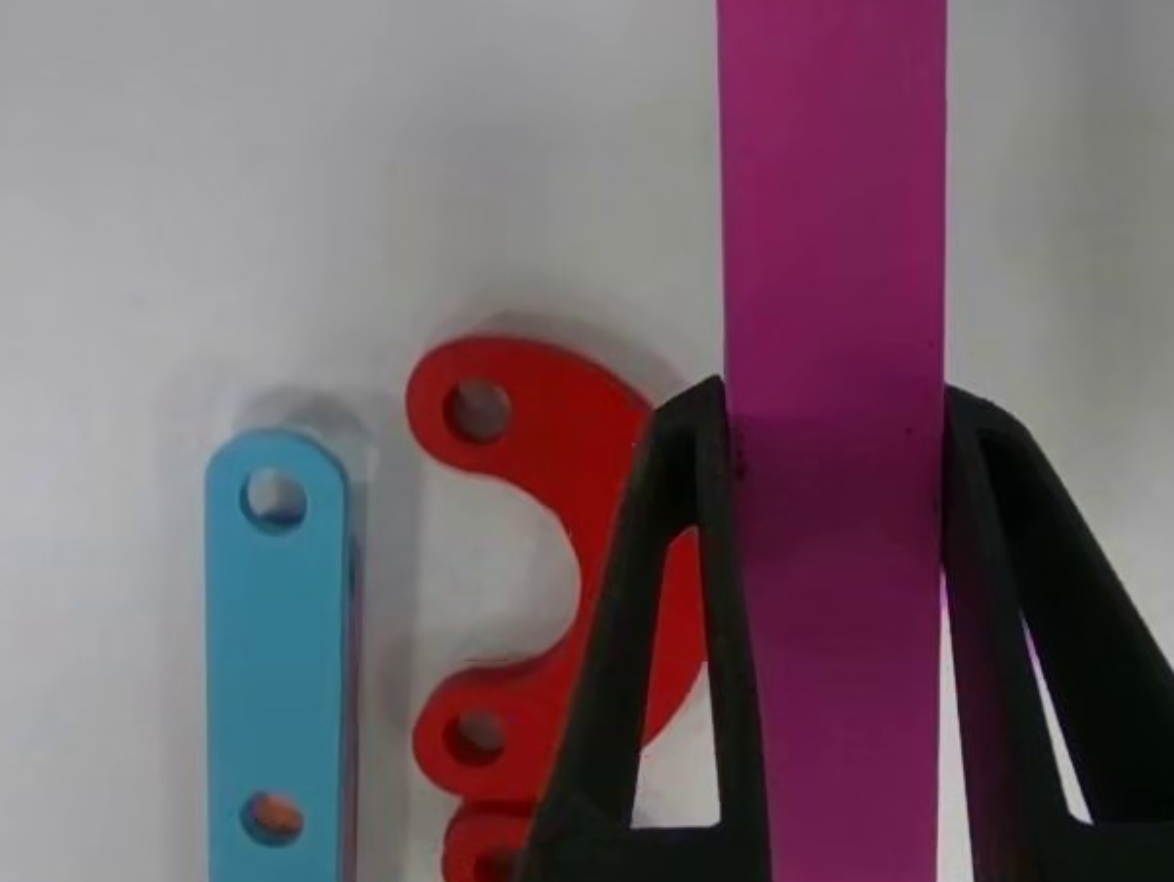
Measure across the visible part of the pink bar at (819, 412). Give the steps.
Actual size ~ 2.0 cm
Edge pixels: (730, 412), (942, 412)
Size in pixels = 942 - 730 = 212 px
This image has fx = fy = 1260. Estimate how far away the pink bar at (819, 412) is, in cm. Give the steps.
Depth = focal length * actual size / size in pixels = 1260 * 2.0 / 212 = 11.9 cm
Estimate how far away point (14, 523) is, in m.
0.19
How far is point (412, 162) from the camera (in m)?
0.18
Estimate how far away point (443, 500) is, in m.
0.19
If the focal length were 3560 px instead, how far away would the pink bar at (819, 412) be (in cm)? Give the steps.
Depth = focal length * actual size / size in pixels = 3560 * 2.0 / 212 = 33.6 cm
